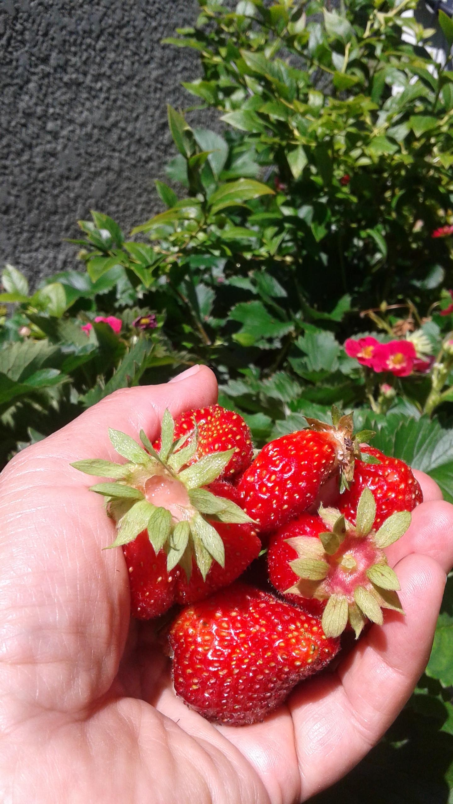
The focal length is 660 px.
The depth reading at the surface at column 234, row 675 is 0.17 m.
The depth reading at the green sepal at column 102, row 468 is 0.16 m.
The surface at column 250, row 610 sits 0.17 m from the camera.
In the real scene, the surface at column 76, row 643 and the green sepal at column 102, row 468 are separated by 0.04 m, point to point.
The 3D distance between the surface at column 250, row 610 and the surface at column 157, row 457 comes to 0.05 m.
